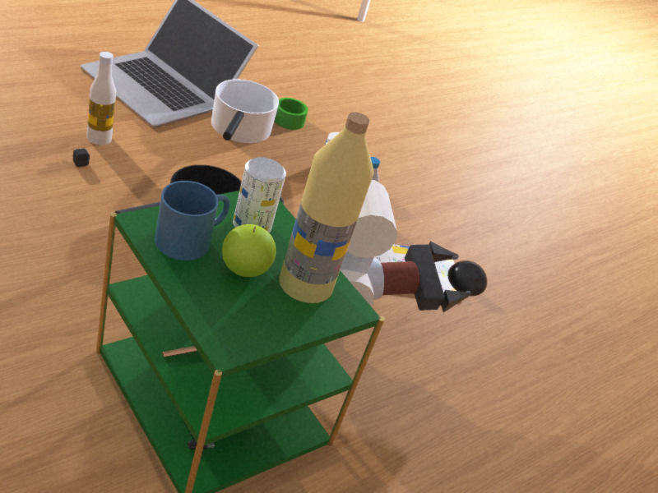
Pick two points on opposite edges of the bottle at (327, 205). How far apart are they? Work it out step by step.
Real span: about 8.5 cm
Endpoints: (302, 197), (358, 216)
Span in pixels = sqrt((358 - 302)^2 + (216 - 197)^2) = 59 px
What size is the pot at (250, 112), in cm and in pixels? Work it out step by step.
Real span: about 16.4 cm
Endpoints: (213, 106), (275, 116)
Span in pixels = sqrt((275 - 213)^2 + (116 - 106)^2) = 63 px
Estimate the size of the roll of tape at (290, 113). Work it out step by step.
Real span: about 8.2 cm
Endpoints: (277, 110), (306, 117)
Span in pixels = sqrt((306 - 277)^2 + (117 - 110)^2) = 30 px
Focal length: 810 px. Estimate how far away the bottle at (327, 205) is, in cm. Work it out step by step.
Distance from the camera = focal length * real span / span in pixels = 810 * 8.5 / 59 = 116.7 cm
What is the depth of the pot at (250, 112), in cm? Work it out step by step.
Distance from the camera = focal length * real span / span in pixels = 810 * 16.4 / 63 = 210.9 cm
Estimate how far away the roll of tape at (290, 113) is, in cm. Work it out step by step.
Distance from the camera = focal length * real span / span in pixels = 810 * 8.2 / 30 = 221.4 cm
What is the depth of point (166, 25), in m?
2.339
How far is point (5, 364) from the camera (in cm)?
142.2
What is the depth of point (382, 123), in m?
2.415
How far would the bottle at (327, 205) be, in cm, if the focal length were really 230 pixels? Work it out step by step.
Distance from the camera = focal length * real span / span in pixels = 230 * 8.5 / 59 = 33.1 cm
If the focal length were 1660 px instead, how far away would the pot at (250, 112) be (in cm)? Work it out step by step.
Distance from the camera = focal length * real span / span in pixels = 1660 * 16.4 / 63 = 432.1 cm
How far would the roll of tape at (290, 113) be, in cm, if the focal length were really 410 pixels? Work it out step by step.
Distance from the camera = focal length * real span / span in pixels = 410 * 8.2 / 30 = 112.1 cm
